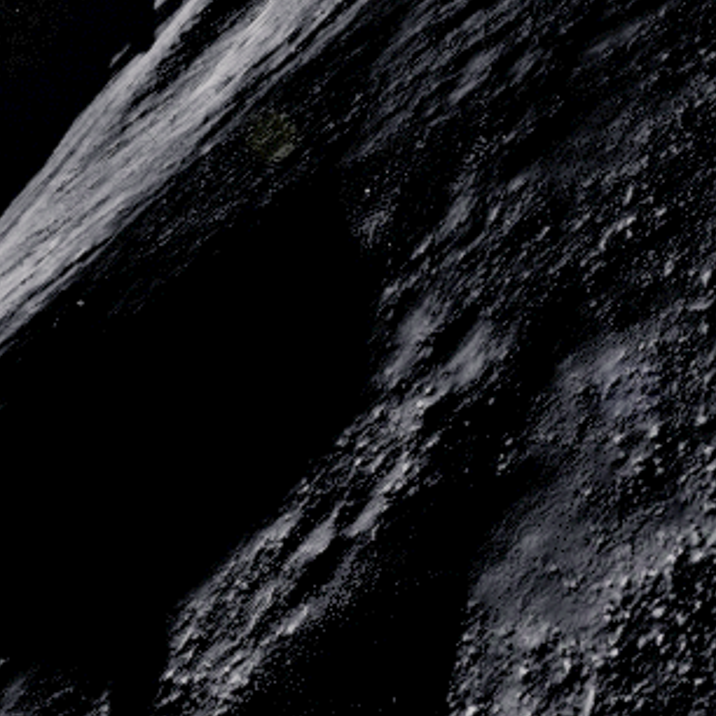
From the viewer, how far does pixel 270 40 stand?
18.4 meters

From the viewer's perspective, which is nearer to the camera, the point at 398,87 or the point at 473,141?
the point at 473,141

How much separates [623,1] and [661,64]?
153 centimetres

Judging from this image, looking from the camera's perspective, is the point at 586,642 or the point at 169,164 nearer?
the point at 586,642

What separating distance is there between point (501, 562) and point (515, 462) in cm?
78

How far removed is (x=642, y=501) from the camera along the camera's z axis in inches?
202

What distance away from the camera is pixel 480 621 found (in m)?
5.60

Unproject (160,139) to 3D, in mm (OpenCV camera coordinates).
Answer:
(-5187, -5901, 19737)

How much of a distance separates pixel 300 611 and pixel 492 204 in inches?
173

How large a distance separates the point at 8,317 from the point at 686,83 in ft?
47.9

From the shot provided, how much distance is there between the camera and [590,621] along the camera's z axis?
5000 millimetres

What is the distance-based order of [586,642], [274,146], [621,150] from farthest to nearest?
[274,146], [621,150], [586,642]

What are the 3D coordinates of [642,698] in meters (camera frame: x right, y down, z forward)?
(1.67, 1.93, 4.55)

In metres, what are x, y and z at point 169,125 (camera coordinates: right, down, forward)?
(-5.14, -6.51, 20.43)

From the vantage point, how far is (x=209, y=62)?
23.8m

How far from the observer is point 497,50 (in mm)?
9477

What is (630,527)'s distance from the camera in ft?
16.7

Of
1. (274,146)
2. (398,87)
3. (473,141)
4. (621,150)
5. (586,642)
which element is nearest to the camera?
(586,642)

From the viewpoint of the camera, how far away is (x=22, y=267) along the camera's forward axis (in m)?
20.0

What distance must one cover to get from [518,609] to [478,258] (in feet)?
11.7

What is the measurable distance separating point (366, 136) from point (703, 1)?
512 cm

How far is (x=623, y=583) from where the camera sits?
4955 millimetres

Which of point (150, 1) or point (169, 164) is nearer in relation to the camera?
point (169, 164)
